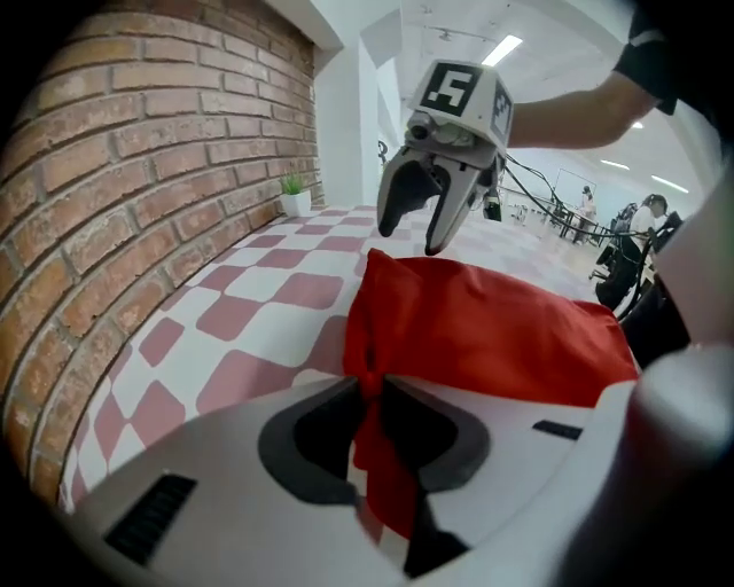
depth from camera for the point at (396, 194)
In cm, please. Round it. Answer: It's about 19 cm away.
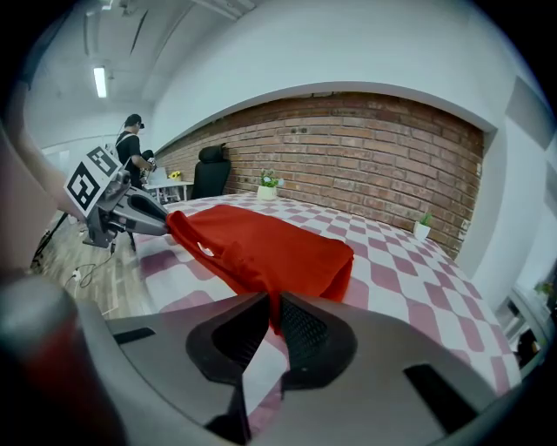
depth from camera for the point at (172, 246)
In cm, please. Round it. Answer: It's about 23 cm away.
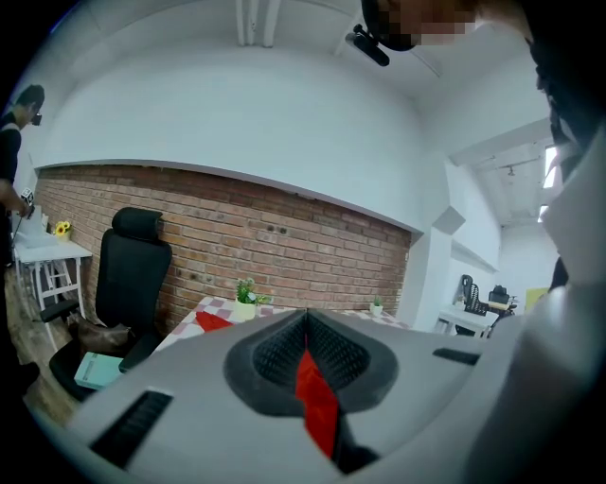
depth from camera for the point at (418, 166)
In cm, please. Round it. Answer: It's about 97 cm away.
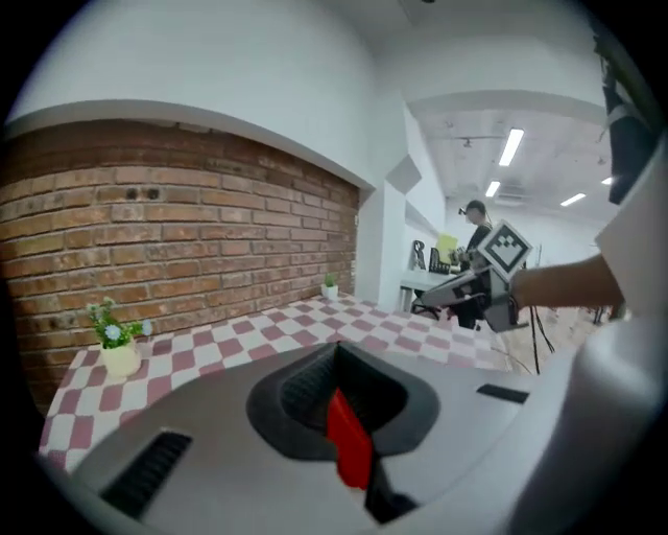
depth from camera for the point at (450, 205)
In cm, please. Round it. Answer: It's about 456 cm away.
